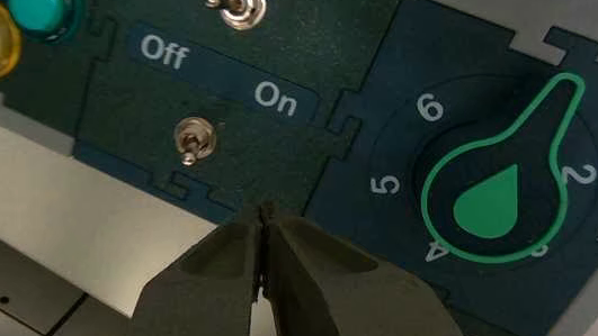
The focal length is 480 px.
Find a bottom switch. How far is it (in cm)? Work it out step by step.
Position in the image: (192, 139)
Edges: (186, 118), (204, 158)
Size in the image = sqrt((204 - 186)^2 + (158 - 118)^2) = 44 px
Physical size ≈ 1.7 cm
Distance from the camera = focal length * physical size / size in the image = 480 * 1.7 / 44 = 18.5 cm
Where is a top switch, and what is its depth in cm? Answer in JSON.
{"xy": [242, 3], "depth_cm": 16.9}
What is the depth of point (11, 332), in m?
0.46
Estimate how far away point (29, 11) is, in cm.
18.2
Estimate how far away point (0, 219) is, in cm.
32.9
